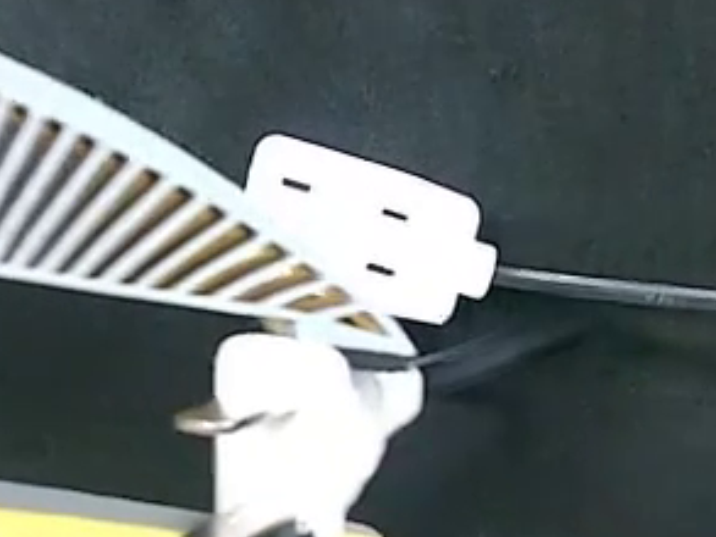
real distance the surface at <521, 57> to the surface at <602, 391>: 0.080m.
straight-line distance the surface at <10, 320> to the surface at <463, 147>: 0.108m.
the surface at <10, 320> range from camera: 0.247m.
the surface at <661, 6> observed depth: 0.264m.
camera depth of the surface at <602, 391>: 0.262m.
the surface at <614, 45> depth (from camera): 0.262m.
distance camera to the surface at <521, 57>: 0.260m.
